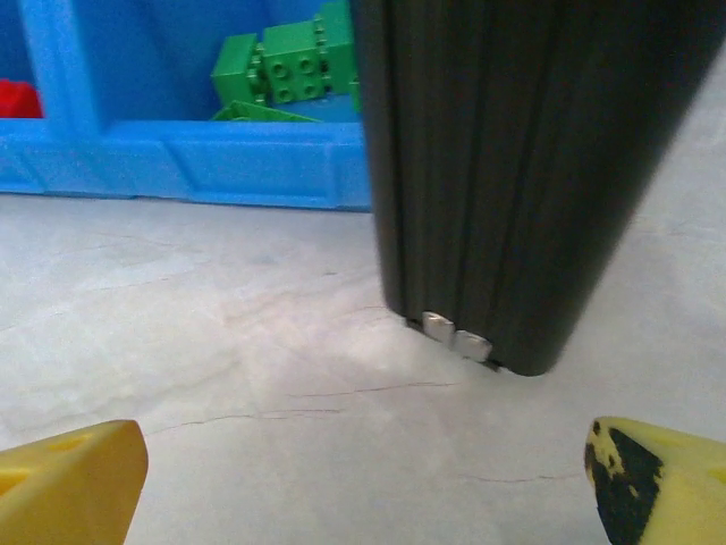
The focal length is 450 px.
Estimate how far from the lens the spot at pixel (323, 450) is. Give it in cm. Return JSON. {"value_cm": 15.5}
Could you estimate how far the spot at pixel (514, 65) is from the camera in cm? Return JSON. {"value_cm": 7.3}
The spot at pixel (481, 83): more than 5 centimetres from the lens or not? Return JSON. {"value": true}
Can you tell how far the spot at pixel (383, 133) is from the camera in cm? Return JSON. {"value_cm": 10.1}
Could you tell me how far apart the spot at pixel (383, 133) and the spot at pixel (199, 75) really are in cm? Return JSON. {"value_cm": 19.7}
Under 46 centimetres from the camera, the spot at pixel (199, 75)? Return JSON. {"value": true}
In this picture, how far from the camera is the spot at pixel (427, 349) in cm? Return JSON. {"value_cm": 17.4}
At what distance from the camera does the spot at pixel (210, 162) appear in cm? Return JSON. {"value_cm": 19.0}
